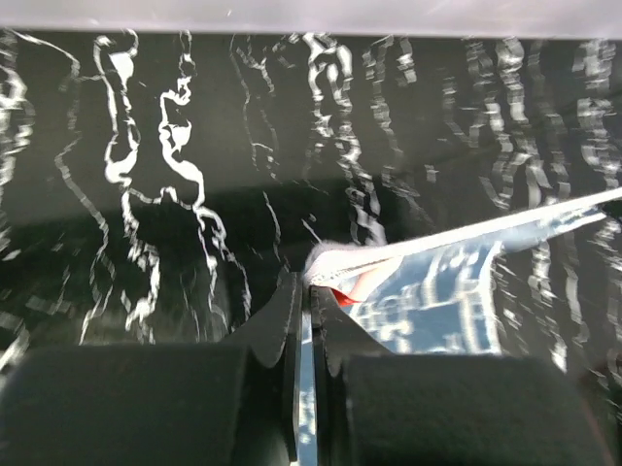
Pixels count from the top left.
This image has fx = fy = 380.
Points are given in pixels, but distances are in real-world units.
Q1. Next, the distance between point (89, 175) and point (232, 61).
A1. Approximately 0.136 m

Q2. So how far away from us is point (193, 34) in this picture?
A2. Approximately 0.286 m

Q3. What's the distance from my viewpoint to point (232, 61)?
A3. Approximately 0.295 m

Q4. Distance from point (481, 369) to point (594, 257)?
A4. Approximately 0.494 m

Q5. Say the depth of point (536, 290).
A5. Approximately 0.391 m

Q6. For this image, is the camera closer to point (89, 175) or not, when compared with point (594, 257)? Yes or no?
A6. Yes

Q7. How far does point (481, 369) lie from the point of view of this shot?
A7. Approximately 0.034 m

